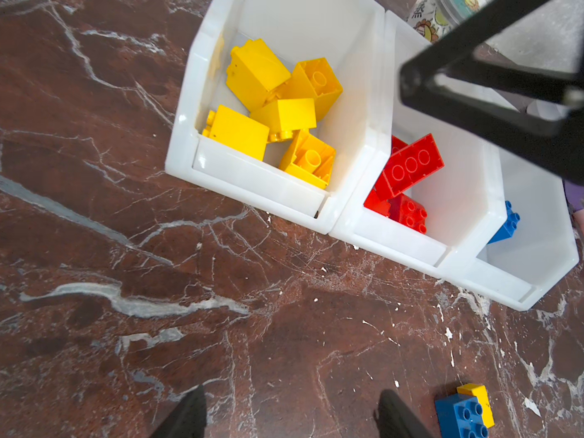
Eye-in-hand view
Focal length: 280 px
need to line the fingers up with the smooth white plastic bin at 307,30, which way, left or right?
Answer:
right
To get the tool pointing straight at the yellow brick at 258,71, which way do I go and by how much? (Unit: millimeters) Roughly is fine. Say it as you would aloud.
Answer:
left: twenty-five millimetres, then up: one hundred four millimetres
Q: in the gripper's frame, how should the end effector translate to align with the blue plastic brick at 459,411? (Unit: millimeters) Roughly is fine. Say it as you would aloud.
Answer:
right: one hundred forty millimetres, then down: one hundred thirty millimetres
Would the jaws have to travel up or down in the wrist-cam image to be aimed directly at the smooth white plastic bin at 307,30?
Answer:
up
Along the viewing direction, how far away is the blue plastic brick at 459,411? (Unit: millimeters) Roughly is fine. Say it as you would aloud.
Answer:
two hundred thirty millimetres
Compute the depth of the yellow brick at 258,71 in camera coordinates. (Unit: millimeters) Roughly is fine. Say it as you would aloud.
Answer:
two hundred eighteen millimetres
